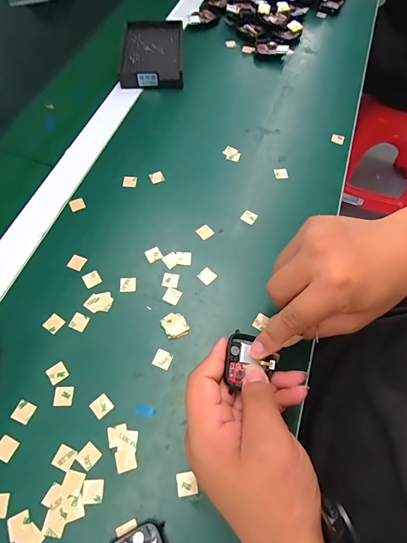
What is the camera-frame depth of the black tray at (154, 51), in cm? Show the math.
Opposite edges: (149, 21), (149, 88)
True size parallel to the image plane ≈ 10.2 cm
Apparent size = 88 - 21 = 67 px
Focal length ≈ 340 px
Distance from the camera = focal length · true size / apparent size = 340 · 10.2 / 67 = 51.8 cm
